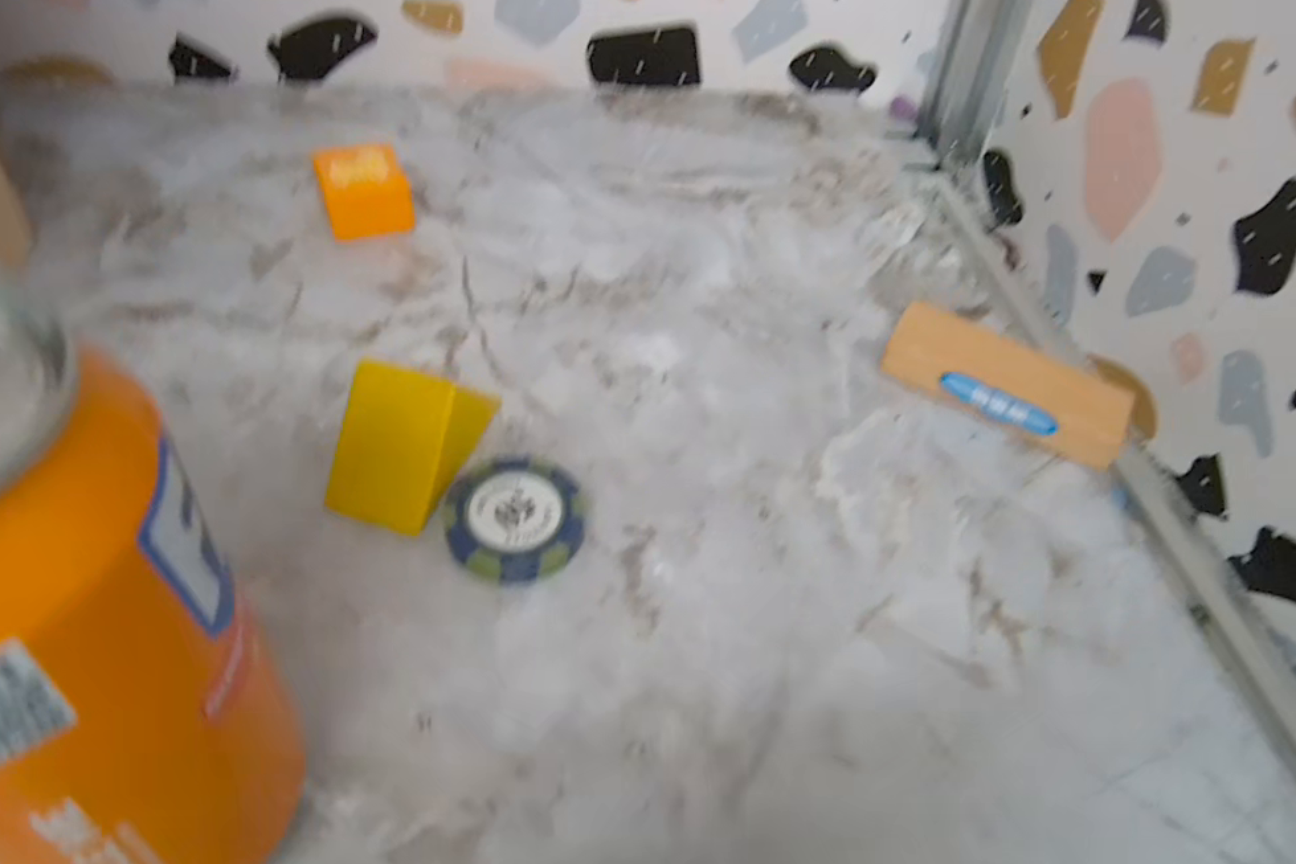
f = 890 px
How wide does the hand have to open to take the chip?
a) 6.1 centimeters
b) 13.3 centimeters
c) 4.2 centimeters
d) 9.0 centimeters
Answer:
c) 4.2 centimeters
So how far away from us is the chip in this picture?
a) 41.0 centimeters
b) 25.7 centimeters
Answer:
b) 25.7 centimeters
